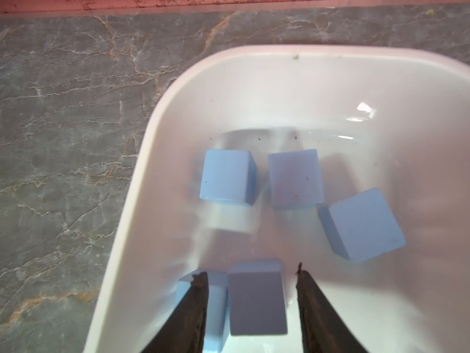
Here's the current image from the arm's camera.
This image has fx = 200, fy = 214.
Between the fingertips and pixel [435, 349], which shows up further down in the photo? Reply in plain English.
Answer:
In the photo, pixel [435, 349] appears further down.
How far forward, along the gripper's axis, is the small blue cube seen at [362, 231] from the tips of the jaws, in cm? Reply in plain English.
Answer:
Only counting the approach direction, the small blue cube seen at [362, 231] is forward of the fingertip plane by 2.0 cm.
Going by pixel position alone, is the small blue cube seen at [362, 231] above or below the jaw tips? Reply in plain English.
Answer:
The small blue cube seen at [362, 231] appears above the jaw tips in the shot.
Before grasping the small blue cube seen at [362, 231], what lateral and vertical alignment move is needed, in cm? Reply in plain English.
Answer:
The lateral and vertical move bringing the gripper in line with the small blue cube seen at [362, 231] is 6.0 cm right and 1.5 cm up.
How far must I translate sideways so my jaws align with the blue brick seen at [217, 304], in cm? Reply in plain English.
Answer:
Measured left/right from the fingertips, the blue brick seen at [217, 304] sits 1.8 cm left.
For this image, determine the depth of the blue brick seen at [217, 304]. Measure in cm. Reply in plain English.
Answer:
The range from the camera to the blue brick seen at [217, 304] is 10.7 cm.
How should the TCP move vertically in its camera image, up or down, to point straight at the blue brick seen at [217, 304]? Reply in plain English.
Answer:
To point straight at the blue brick seen at [217, 304], the robot's hand shifts in its camera picture down.
